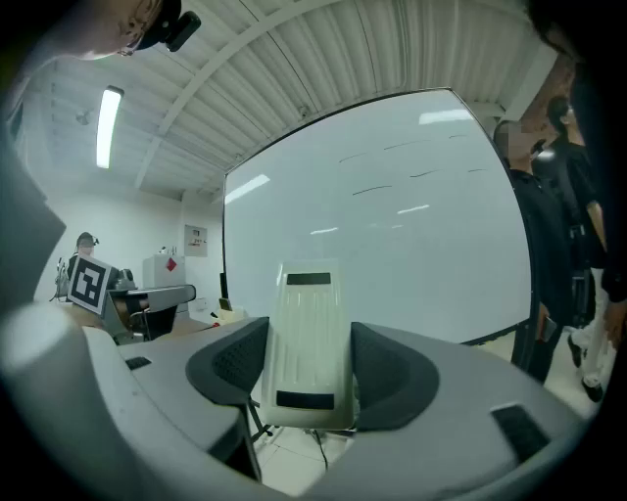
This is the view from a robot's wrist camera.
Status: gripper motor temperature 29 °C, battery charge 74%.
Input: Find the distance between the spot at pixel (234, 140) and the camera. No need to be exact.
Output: roughly 1.5 m
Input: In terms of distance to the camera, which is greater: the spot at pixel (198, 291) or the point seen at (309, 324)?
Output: the spot at pixel (198, 291)
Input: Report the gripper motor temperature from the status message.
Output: 29 °C
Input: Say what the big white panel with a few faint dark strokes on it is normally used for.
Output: It is normally used for writing and drawing on with markers that can be wiped off.
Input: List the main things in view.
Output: Whiteboard, people, gripper, pale ridged object, black-and-white square tag, ceiling light
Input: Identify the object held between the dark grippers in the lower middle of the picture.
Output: It is a pale, ridged, rectangular plastic-looking piece with a dark strip near each end.
